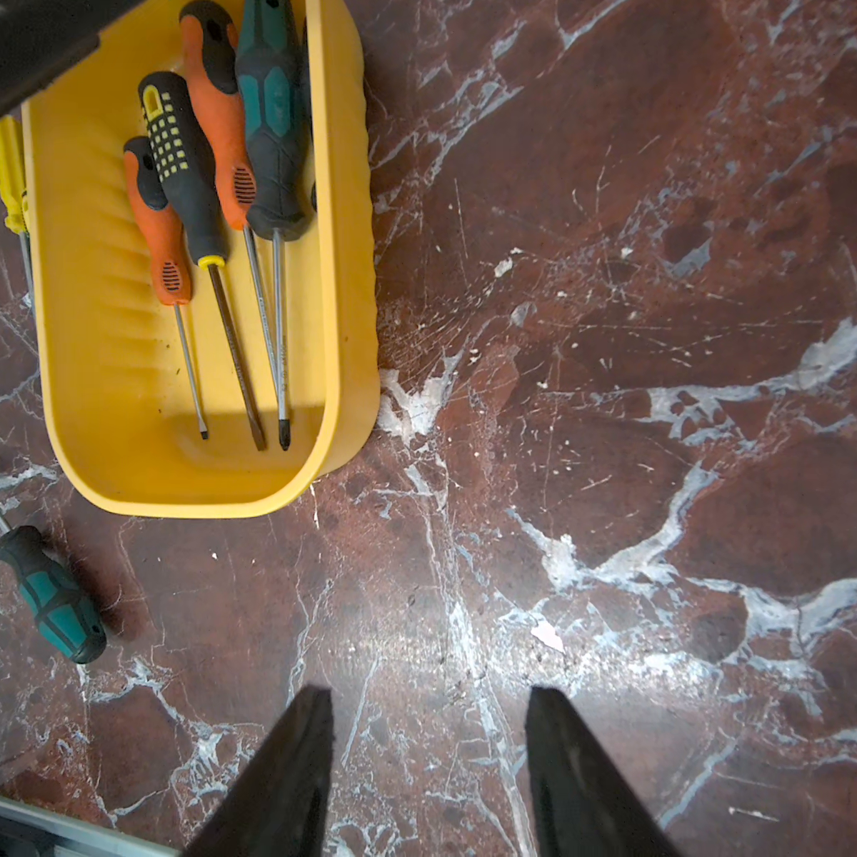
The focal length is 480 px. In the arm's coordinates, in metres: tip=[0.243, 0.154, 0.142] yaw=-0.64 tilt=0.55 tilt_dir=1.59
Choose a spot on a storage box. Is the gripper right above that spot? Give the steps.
Storage box: pixel (351, 298)
Where the gripper would land: (533, 536)
Gap right in the picture ≈ -0.067 m
Gap up in the picture ≈ 0.097 m
Picture right, in the arm's axes = (cos(yaw), sin(yaw)) = (cos(-0.64), sin(-0.64)) = (0.802, -0.597)
Picture up, in the arm's axes = (-sin(yaw), cos(yaw)) = (0.597, 0.802)
Move = gap right · picture right + gap up · picture up = -0.067 · (0.802, -0.597) + 0.097 · (0.597, 0.802) = (0.004, 0.118) m
New position = tip + move = (0.243, 0.154) + (0.004, 0.118) = (0.247, 0.272) m
Length of the move = √(0.004² + 0.118²) = 0.118 m
Lined up (within 0.02 m)? 0.118 ≥ 0.02, so no
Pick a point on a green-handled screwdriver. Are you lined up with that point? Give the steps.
Green-handled screwdriver: pixel (55, 598)
Where the gripper would land: (533, 536)
Gap right in the picture ≈ -0.292 m
Gap up in the picture ≈ -0.057 m
Picture right, in the arm's axes = (cos(yaw), sin(yaw)) = (cos(-0.64), sin(-0.64)) = (0.802, -0.597)
Picture up, in the arm's axes = (-sin(yaw), cos(yaw)) = (0.597, 0.802)
Move = gap right · picture right + gap up · picture up = -0.292 · (0.802, -0.597) + (-0.057) · (0.597, 0.802) = (-0.268, 0.129) m
New position = tip + move = (0.243, 0.154) + (-0.268, 0.129) = (-0.025, 0.283) m
Length of the move = √((-0.268)² + 0.129²) = 0.297 m
Lined up (within 0.02 m)? 0.297 ≥ 0.02, so no
